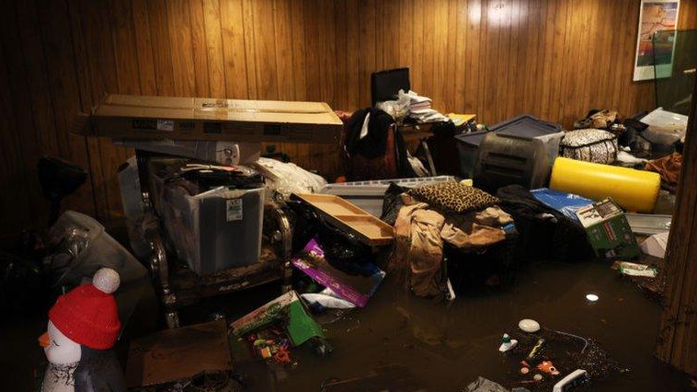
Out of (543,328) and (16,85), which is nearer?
(543,328)

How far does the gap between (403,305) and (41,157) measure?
9.03ft

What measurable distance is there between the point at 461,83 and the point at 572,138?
1.47 meters

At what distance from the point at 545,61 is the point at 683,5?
2490 mm

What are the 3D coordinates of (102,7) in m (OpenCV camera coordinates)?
(-1.95, -1.49, 4.88)

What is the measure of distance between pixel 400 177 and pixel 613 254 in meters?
1.91

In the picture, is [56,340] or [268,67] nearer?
[56,340]

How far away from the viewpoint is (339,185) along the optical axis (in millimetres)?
4929

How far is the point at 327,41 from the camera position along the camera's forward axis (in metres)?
5.93

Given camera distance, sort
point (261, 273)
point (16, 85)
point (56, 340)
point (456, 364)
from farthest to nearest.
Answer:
1. point (16, 85)
2. point (261, 273)
3. point (456, 364)
4. point (56, 340)

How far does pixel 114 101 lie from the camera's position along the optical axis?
380cm

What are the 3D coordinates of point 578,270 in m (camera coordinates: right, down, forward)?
(1.61, 0.52, 4.16)

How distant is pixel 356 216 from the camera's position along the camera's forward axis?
168 inches

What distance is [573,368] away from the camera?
3.01 meters

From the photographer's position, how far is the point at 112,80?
5025 millimetres

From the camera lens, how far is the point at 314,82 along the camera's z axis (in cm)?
597

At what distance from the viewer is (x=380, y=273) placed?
3.91 metres

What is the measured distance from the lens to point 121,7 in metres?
4.95

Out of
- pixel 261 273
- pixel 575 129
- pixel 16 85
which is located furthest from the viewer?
pixel 575 129

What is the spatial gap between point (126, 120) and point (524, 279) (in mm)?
2701

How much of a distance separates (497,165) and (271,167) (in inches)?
73.7

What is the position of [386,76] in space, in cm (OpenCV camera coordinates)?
(38, -119, 604)
